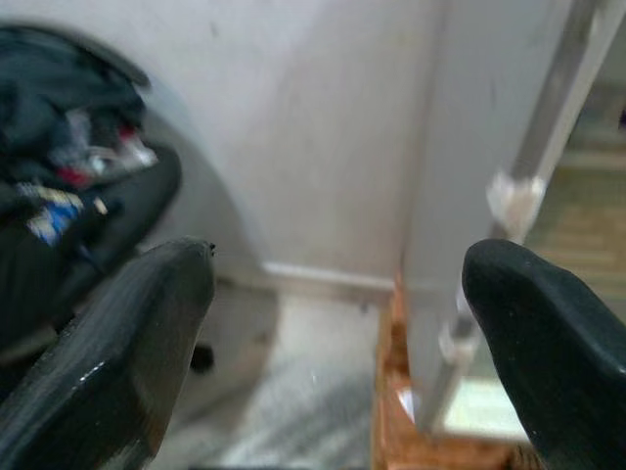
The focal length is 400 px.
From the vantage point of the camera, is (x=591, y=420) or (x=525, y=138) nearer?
(x=591, y=420)

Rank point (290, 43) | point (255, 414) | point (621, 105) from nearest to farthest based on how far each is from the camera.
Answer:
point (621, 105) < point (290, 43) < point (255, 414)

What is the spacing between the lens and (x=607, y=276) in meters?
0.46

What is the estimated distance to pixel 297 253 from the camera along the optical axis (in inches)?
38.29

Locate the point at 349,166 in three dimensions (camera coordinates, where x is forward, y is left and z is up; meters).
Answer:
(0.816, -0.076, 0.139)

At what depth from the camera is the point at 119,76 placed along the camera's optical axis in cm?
67.6

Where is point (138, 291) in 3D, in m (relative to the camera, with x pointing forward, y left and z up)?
(0.067, 0.030, -0.010)

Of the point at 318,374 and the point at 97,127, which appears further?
the point at 318,374

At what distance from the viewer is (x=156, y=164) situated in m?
0.70

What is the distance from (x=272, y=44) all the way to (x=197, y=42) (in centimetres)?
14.1

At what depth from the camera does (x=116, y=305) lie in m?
0.06

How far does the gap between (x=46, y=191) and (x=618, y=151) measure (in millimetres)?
667

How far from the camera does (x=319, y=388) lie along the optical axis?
0.86 metres

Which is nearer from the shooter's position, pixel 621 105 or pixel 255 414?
pixel 621 105

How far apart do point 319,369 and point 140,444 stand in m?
0.87

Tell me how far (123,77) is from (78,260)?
0.35 m

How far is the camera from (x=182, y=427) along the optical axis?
2.643 ft

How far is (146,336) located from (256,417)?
2.752 feet

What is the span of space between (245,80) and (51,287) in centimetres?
48.2

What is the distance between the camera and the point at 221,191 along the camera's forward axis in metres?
0.90

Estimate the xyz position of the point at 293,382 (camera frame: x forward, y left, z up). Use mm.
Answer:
(867, 41, -324)

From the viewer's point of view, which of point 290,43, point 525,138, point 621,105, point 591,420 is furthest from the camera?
point 290,43

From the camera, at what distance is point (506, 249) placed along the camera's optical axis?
8.7 cm
